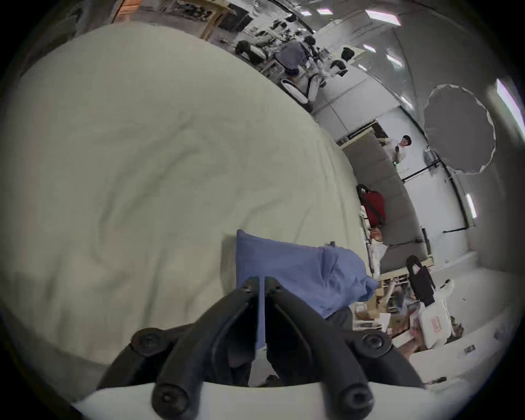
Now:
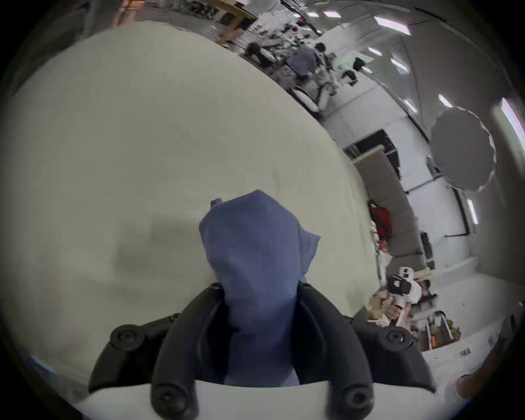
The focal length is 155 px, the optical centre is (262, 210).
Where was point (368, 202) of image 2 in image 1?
[357, 187]
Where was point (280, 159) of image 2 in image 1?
[205, 100]
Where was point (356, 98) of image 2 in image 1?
[348, 90]
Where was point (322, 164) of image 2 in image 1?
[283, 125]
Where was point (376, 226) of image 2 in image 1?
[366, 211]
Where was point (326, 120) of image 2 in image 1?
[318, 114]
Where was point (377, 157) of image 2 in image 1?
[367, 139]
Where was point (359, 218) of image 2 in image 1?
[341, 195]
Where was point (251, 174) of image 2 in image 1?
[151, 104]
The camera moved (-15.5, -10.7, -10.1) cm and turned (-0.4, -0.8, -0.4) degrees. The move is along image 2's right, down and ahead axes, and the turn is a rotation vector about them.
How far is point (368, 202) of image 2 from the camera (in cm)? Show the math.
In image 1: (357, 187)
Lens distortion: too large to triangulate
Depth ~ 106.3 cm
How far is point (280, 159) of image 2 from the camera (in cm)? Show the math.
In image 1: (205, 100)
Lens distortion: too large to triangulate
Depth ~ 35.6 cm
